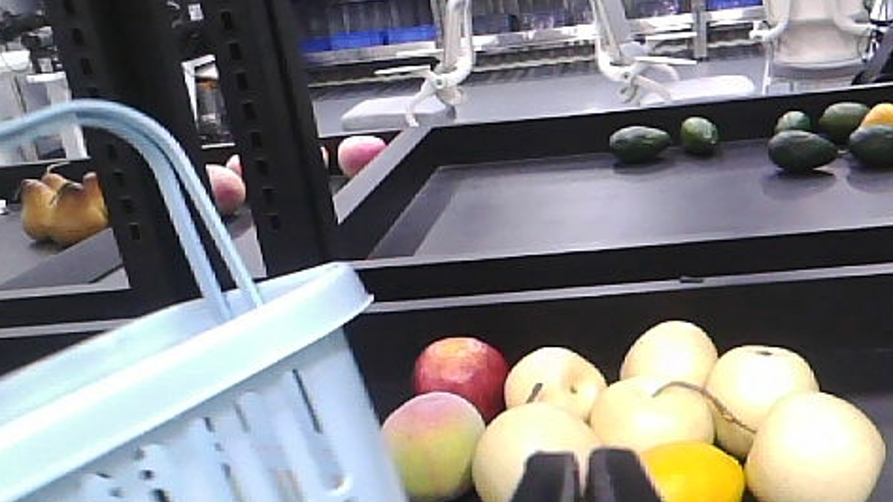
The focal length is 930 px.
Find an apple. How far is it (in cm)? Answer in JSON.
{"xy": [431, 436], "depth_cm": 63.2}
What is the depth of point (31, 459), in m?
0.267
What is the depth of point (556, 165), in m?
1.533
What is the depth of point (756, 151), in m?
1.483
